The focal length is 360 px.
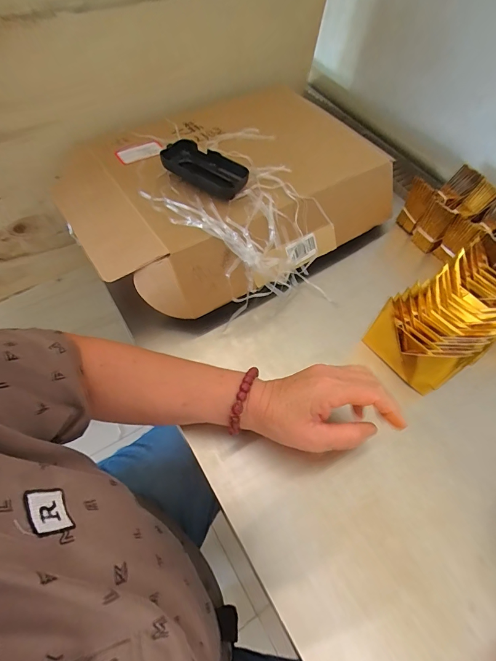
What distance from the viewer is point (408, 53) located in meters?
0.58

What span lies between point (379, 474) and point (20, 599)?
1.024 feet

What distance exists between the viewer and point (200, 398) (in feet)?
1.14

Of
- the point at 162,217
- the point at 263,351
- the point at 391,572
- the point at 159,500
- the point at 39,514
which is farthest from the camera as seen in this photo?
the point at 159,500

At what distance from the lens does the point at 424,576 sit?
319 mm

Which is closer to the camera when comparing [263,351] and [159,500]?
[263,351]

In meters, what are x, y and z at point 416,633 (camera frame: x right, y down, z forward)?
(0.141, 0.253, 0.298)

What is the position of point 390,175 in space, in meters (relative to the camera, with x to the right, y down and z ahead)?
(0.202, -0.220, 0.507)

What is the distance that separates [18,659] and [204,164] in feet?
1.55

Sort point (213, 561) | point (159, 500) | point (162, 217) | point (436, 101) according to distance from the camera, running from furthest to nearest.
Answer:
point (213, 561) > point (436, 101) > point (159, 500) > point (162, 217)

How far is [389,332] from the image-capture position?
0.42 metres

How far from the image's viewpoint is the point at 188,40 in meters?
0.53

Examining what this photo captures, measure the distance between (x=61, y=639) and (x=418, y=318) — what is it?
41.6 centimetres

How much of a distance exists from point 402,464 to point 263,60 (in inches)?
27.73

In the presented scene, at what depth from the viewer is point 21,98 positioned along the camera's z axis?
44.0 centimetres

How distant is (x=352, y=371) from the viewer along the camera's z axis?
13.54 inches

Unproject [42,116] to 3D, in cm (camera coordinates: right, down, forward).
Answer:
(-27.0, -28.2, 47.0)

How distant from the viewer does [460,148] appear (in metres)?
0.57

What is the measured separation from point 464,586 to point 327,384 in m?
0.22

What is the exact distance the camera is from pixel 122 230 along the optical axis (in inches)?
16.78

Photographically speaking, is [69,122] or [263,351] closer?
[263,351]

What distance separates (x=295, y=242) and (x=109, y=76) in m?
0.35

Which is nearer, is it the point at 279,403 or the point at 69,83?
the point at 279,403
